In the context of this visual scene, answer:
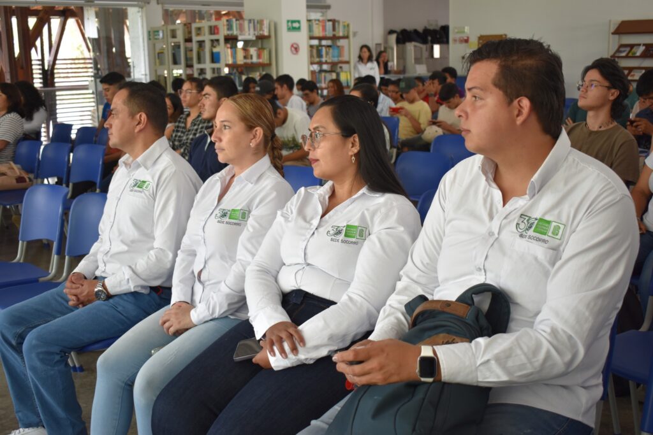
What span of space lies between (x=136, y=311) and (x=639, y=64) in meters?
11.3

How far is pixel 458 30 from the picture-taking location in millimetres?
14305

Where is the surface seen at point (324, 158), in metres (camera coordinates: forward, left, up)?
(2.27, 0.01, 0.20)

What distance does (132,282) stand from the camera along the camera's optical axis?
8.88 ft

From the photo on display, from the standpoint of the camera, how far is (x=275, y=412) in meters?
1.86

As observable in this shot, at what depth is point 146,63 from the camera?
13203 millimetres

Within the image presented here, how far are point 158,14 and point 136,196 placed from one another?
437 inches

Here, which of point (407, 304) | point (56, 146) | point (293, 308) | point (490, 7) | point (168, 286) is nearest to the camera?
point (407, 304)

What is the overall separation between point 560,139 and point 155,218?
5.62ft

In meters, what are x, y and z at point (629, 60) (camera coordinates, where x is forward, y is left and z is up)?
(11.88, -5.26, 2.73)

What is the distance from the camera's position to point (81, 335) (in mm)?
2561

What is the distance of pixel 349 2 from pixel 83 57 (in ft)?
22.6

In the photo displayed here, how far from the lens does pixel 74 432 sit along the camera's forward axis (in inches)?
102

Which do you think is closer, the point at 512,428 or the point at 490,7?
the point at 512,428

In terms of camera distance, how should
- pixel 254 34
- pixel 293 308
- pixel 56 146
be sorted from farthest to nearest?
pixel 254 34, pixel 56 146, pixel 293 308

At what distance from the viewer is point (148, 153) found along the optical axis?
288cm

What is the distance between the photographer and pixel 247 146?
8.80 feet

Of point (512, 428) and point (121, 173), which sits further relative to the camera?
point (121, 173)

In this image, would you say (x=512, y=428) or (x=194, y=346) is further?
(x=194, y=346)

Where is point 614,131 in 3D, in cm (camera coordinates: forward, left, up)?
(377, -158, 47)

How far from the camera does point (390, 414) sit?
1461 mm

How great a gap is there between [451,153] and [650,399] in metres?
3.50

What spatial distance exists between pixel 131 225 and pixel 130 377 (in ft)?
2.44
